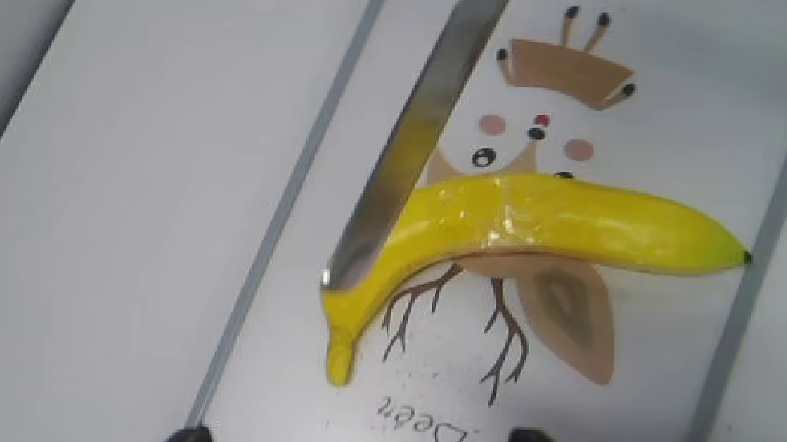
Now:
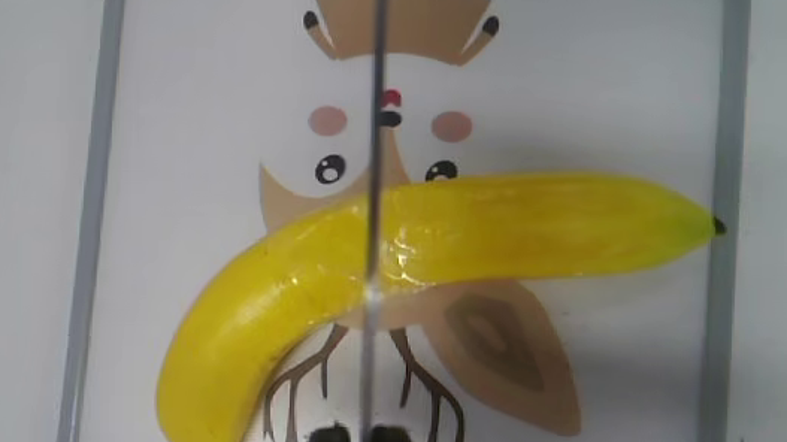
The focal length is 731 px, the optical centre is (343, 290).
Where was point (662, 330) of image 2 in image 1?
[690, 329]
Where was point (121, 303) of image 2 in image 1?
[311, 211]
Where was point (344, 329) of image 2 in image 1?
[460, 268]
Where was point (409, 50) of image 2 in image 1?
[565, 91]
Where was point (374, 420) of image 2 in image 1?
[463, 338]
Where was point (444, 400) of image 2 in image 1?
[516, 336]
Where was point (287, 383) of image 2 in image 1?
[409, 295]
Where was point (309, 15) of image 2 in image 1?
[502, 51]
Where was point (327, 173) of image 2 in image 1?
[481, 160]
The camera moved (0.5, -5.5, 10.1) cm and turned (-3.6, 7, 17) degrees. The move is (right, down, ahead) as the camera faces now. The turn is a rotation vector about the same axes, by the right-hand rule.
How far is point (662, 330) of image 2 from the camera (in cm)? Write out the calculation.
Same point in image 1: (690, 329)
Lens distortion: small
Without the rotation = (690, 329) rotated by (3.6, -7, -17) degrees = (578, 197)
Shift in y = 197 - 330 = -133 px
Pixels from centre = 197 - 290 = -93 px
Depth = (focal length · move down - pixels from centre · move ahead) / shift = (731 · (-5.5) - (-93) · 10.1) / (-133) = (-4020.5 - (-939.3)) / (-133) = -3081.2 / (-133) = 23.2 cm
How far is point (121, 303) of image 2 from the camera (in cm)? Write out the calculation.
Same point in image 1: (311, 211)
Lens distortion: small
Without the rotation = (311, 211) rotated by (3.6, -7, -17) degrees = (192, 190)
Shift in y = 190 - 303 = -113 px
Pixels from centre = 190 - 290 = -100 px
Depth = (focal length · move down - pixels from centre · move ahead) / shift = (731 · (-5.5) - (-100) · 10.1) / (-113) = (-4020.5 - (-1010)) / (-113) = -3010.5 / (-113) = 26.6 cm
